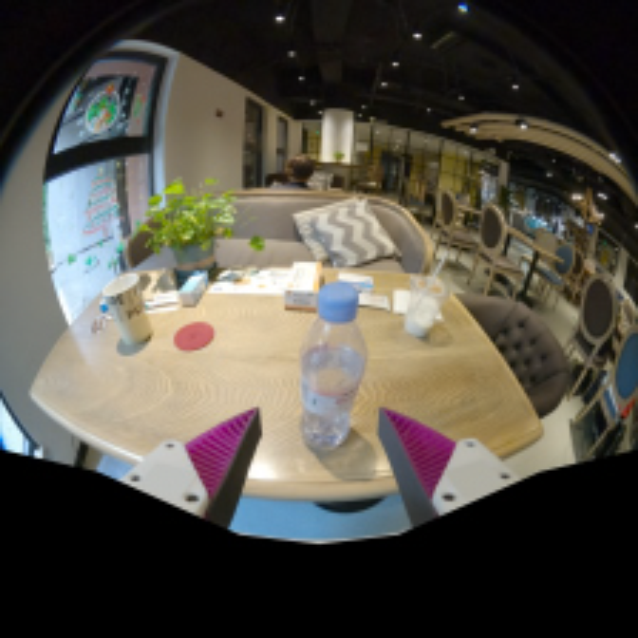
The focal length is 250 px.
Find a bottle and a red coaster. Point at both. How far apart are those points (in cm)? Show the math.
Bottle: pixel (334, 371), depth ≈ 21.0 cm
Red coaster: pixel (195, 337), depth ≈ 45.6 cm
Gap in the image plane ≈ 26.5 cm
Depth gap = 45.6 - 21.0 = 24.6 cm
Straight-line distance = sqrt(gap in the image plane^2 + depth gap^2) = sqrt(26.5^2 + 24.6^2) = 36.2 cm
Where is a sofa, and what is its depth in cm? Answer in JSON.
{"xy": [277, 226], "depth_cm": 155.2}
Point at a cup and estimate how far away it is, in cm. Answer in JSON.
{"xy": [422, 311], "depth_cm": 47.7}
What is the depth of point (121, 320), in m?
0.369
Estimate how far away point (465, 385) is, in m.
0.390
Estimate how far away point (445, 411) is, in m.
0.345
